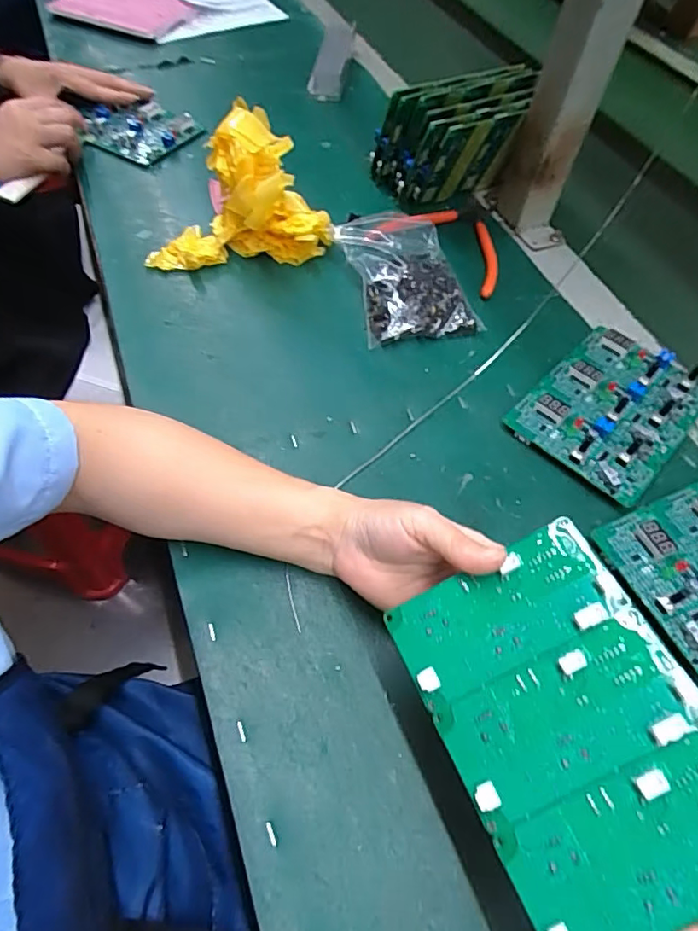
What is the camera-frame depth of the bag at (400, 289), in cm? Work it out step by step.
Edge pixels: (383, 214), (424, 339)
Actual span across the line of sight: about 12.0 cm
Span in pixels = sqrt((424 - 383)^2 + (339 - 214)^2) = 132 px
Focal length: about 540 px
Distance from the camera = focal length * actual span / span in pixels = 540 * 12.0 / 132 = 49.1 cm
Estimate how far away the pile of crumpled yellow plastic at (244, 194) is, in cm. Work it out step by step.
Edge pixels: (150, 254), (325, 253)
Actual span across the line of sight: about 15.7 cm
Span in pixels = sqrt((325 - 150)^2 + (254 - 253)^2) = 175 px
Distance from the camera = focal length * actual span / span in pixels = 540 * 15.7 / 175 = 48.4 cm
